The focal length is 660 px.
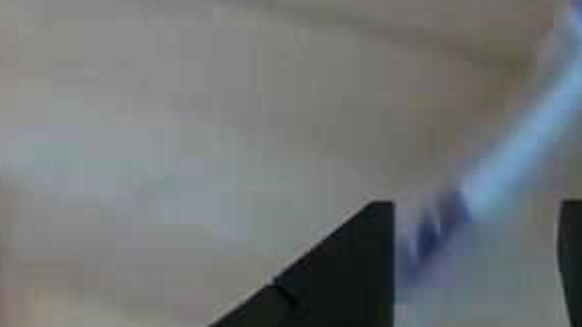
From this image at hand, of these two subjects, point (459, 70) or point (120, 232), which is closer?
point (459, 70)

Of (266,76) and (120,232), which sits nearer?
(266,76)

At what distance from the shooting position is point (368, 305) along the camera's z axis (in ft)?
0.264

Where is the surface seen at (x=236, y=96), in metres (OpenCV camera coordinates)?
(-0.010, -0.013, 0.130)

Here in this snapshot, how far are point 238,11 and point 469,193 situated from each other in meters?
0.055

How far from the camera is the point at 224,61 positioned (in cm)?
12.9

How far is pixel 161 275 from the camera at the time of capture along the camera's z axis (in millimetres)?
145

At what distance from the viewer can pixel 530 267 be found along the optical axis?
11.5 cm

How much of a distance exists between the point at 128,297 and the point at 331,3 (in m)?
0.077

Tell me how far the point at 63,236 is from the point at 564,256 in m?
0.105

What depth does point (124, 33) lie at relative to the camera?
0.447 feet

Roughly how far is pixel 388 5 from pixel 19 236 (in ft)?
0.318

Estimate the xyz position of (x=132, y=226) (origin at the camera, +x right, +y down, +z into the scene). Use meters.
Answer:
(-0.032, 0.013, 0.146)

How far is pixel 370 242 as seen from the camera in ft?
0.293

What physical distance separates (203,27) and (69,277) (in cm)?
6.4

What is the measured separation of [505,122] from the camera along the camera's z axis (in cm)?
11.1

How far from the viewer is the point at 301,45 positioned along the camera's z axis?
122 millimetres

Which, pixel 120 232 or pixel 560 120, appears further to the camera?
pixel 120 232

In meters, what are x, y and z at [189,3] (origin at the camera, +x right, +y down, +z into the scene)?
(-0.019, -0.031, 0.129)

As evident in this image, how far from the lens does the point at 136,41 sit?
13.6cm

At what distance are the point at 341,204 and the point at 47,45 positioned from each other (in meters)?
0.069
